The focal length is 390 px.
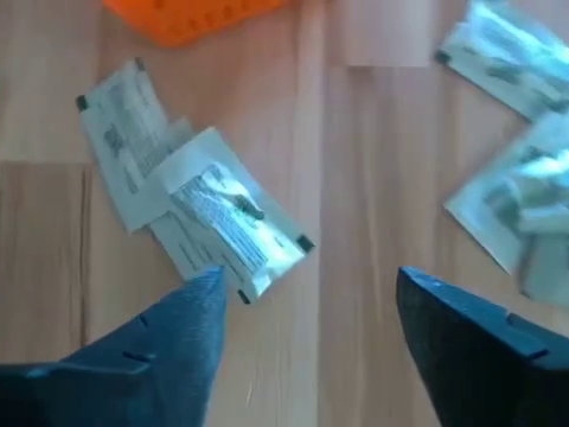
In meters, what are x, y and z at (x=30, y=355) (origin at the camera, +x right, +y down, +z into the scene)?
(-0.099, 0.055, 0.147)

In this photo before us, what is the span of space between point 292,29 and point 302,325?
0.12 metres

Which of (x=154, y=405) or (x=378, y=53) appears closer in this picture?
(x=154, y=405)

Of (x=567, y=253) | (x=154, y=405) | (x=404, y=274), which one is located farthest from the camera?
(x=567, y=253)

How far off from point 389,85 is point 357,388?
0.390 ft

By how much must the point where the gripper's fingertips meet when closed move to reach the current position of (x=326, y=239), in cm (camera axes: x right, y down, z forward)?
(0.7, -0.9, 4.1)

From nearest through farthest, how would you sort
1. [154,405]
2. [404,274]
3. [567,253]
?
[154,405] < [404,274] < [567,253]

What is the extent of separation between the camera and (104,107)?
0.515ft

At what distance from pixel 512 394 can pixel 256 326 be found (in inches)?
3.86

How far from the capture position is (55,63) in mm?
160

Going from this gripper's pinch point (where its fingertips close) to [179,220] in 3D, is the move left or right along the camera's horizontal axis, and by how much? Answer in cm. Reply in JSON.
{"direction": "left", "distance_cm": 5.0}

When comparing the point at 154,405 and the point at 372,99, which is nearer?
the point at 154,405

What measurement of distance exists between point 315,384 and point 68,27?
17.8cm

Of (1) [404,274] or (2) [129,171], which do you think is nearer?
(1) [404,274]

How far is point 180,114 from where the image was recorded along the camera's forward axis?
0.16 meters

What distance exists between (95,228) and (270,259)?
0.07m

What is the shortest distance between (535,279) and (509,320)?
9.0 centimetres

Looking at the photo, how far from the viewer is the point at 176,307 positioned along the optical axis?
7.8 cm

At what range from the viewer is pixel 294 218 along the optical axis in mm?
152

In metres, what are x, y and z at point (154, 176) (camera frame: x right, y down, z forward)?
(-0.051, -0.015, 0.152)

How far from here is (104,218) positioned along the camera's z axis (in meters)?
0.15

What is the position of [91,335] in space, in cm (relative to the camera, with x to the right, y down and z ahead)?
(-7.4, 4.7, 14.7)

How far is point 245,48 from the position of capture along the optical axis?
0.524ft

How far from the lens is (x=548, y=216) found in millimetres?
139

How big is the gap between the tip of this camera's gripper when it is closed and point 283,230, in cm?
4.3

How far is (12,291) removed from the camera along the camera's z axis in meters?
0.15

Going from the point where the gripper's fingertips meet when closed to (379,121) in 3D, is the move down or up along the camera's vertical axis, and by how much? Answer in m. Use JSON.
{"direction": "up", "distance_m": 0.056}
